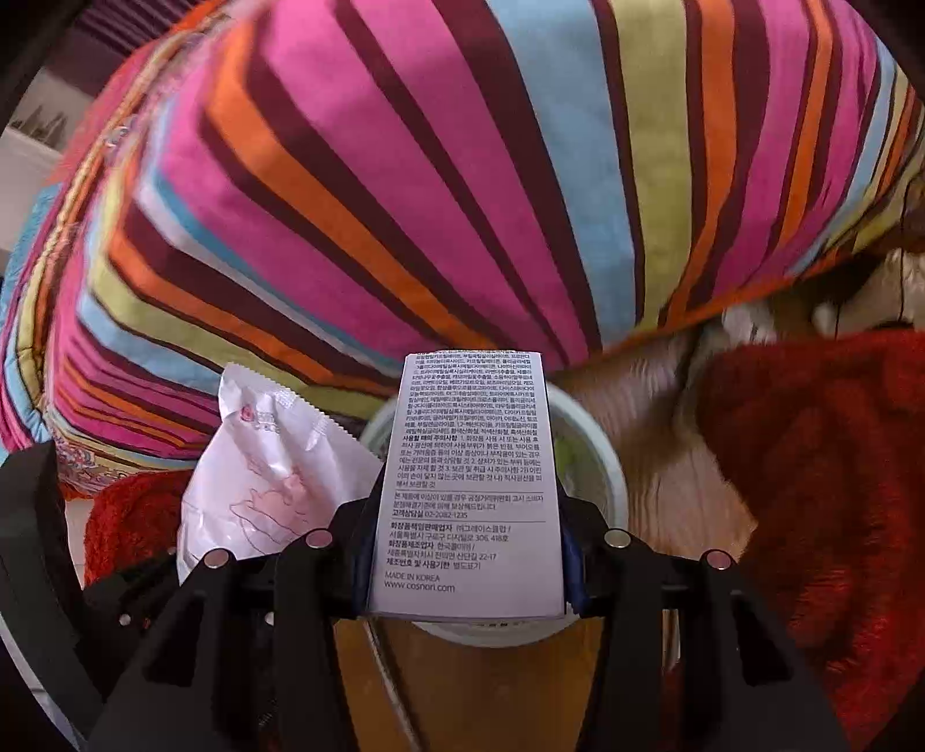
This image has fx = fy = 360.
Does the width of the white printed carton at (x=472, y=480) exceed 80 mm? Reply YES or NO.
NO

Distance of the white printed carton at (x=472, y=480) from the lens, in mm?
The white printed carton at (x=472, y=480) sits about 92 mm away.

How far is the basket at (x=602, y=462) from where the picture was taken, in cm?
Close to 24.4 cm.

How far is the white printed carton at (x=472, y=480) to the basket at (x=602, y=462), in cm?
I get 18.4 cm.

